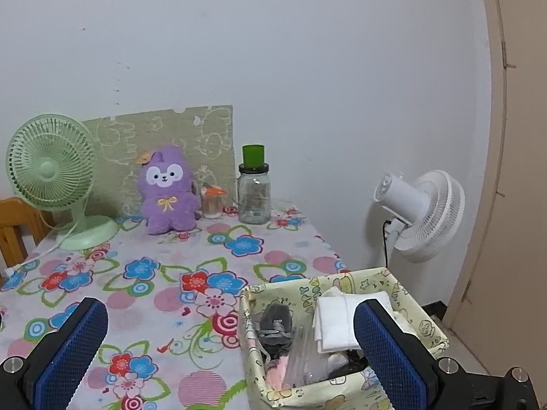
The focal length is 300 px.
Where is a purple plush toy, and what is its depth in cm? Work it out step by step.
Pixel: (171, 204)
Edges: (141, 193), (191, 186)
Apparent size = √((191 - 141)² + (193 - 186)²) = 50 px
Actual size ≈ 12.6 cm
Distance = focal length × actual size / apparent size = 300 × 12.6 / 50 = 75.6 cm
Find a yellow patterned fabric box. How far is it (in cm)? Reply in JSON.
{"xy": [348, 399], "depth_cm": 20.8}
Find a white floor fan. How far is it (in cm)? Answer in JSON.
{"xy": [426, 209], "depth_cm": 71.7}
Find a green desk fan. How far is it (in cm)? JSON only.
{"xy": [51, 154], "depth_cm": 52.3}
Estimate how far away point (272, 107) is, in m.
0.769
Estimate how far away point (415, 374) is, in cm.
6.3
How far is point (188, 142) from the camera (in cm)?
78.1
